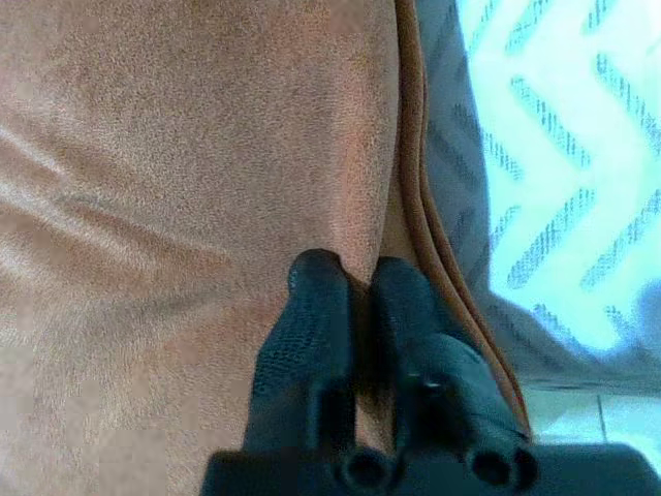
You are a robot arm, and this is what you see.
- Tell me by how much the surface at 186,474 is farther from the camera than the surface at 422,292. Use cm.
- 4.6 centimetres
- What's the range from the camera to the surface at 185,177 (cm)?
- 10.6 centimetres
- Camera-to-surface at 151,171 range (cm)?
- 10.8 centimetres
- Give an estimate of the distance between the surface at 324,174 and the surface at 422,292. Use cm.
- 3.6 centimetres
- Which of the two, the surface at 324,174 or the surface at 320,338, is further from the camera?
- the surface at 324,174
